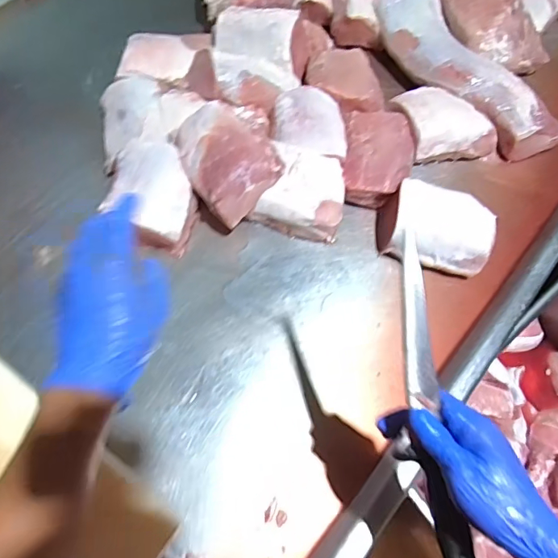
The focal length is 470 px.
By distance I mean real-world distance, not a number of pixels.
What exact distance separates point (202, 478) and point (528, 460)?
0.82 metres

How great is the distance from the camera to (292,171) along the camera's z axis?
0.70 metres

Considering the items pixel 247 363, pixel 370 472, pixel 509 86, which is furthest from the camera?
pixel 509 86

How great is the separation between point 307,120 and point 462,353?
0.42 metres

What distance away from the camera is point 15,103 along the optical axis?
0.84 metres

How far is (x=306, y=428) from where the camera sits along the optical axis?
23.59 inches

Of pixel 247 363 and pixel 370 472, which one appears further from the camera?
pixel 247 363

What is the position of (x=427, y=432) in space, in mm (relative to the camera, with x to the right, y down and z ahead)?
(121, 125, 386)

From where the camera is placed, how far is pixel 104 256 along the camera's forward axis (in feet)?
1.24

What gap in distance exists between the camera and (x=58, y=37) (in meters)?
0.99

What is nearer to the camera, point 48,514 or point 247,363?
point 48,514

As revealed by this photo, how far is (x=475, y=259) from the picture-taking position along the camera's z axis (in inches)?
26.40

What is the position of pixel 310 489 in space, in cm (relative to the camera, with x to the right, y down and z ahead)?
(3.8, 25.4, 57.1)

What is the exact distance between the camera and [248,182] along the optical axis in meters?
0.66

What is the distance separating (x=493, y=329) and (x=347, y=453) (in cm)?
25.6

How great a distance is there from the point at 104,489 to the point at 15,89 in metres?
0.77

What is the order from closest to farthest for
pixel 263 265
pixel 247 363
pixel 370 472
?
1. pixel 370 472
2. pixel 247 363
3. pixel 263 265

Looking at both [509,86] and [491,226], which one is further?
[509,86]

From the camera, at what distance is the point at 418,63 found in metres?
0.84

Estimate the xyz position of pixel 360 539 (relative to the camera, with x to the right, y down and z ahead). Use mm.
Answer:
(90, 289, 526)

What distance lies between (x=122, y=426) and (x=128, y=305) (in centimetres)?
27.3

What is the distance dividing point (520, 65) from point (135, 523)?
0.97 m

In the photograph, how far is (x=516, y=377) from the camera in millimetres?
1163
